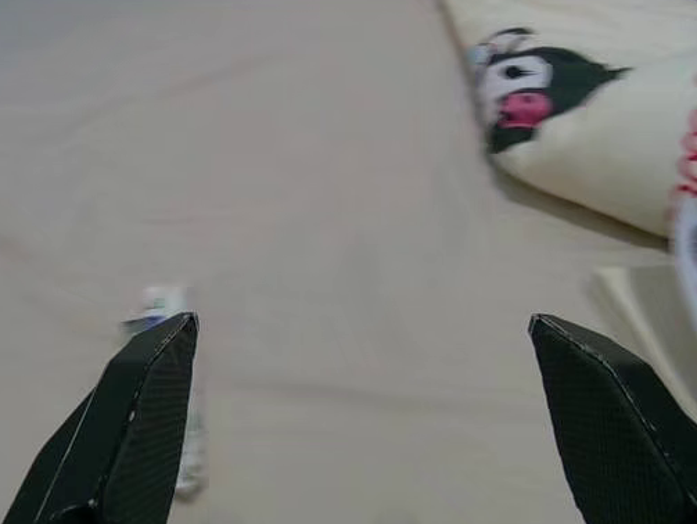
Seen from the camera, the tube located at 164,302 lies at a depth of 35.3 cm.
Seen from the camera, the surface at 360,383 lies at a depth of 31.8 cm.
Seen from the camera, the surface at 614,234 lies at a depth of 41.8 cm.
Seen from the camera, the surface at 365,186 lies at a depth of 46.1 cm.
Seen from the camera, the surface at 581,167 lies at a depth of 40.6 cm.
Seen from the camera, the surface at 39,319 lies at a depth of 34.5 cm.
